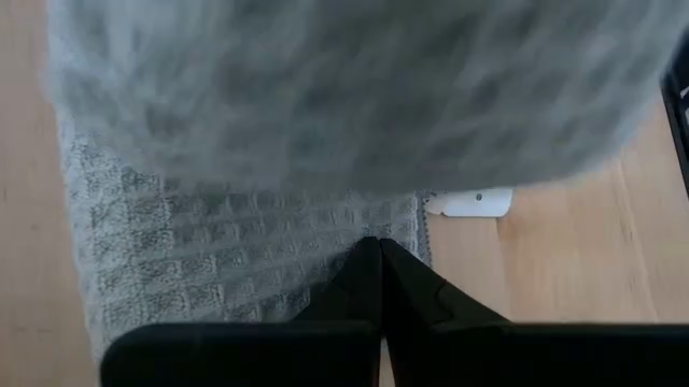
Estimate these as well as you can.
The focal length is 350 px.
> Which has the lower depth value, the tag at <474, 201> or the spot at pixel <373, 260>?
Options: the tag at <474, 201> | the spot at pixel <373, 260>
the spot at pixel <373, 260>
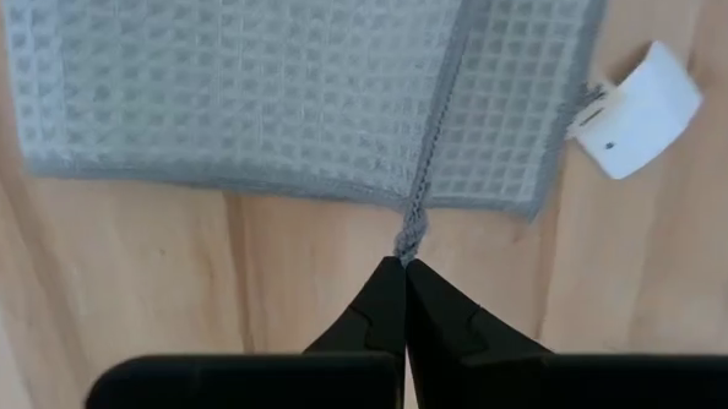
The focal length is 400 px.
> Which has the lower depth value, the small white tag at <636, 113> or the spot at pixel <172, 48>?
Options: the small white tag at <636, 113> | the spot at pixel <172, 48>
the spot at pixel <172, 48>
